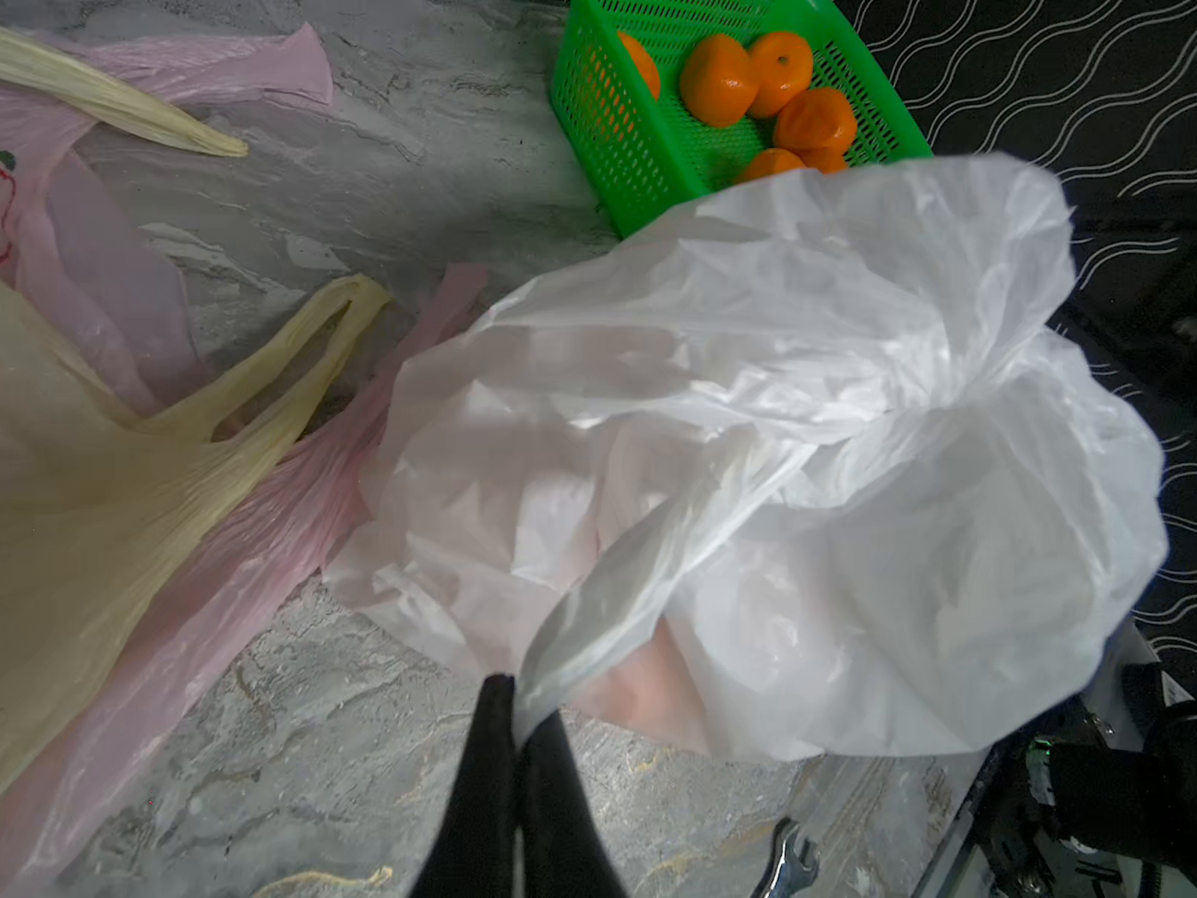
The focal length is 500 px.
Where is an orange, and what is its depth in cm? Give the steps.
Location: (717, 76)
Edge pixels: (686, 60), (752, 102)
Span in pixels = sqrt((752 - 686)**2 + (102 - 60)**2) = 78 px
Physical span ~ 7.4 cm
Distance = focal length * physical span / span in pixels = 500 * 7.4 / 78 = 47.4 cm
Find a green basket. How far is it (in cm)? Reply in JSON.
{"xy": [652, 157], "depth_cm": 33.7}
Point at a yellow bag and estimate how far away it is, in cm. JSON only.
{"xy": [14, 509], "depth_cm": 17.2}
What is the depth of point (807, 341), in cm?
11.9
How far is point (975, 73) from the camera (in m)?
0.550
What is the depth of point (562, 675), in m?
0.088
